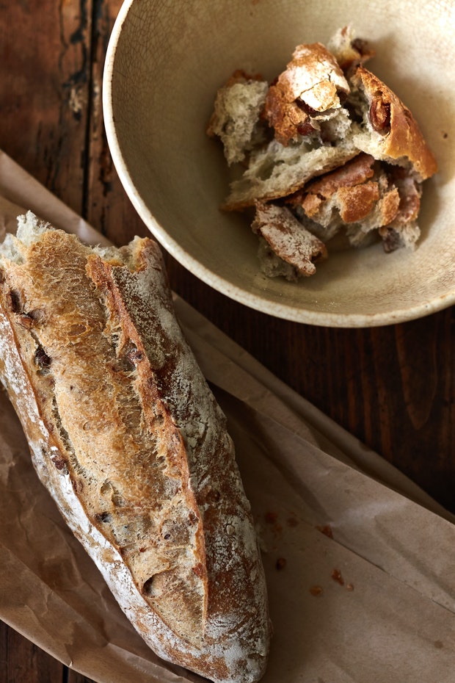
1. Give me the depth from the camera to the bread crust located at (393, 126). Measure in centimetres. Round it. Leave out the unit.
38
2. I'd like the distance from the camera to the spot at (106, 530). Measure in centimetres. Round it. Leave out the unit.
38
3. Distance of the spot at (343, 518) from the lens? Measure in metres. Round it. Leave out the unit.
0.43
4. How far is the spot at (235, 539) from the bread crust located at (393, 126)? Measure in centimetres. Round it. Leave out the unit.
19
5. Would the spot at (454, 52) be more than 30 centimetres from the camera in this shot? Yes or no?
Yes
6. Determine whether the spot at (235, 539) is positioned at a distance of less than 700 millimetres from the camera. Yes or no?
Yes
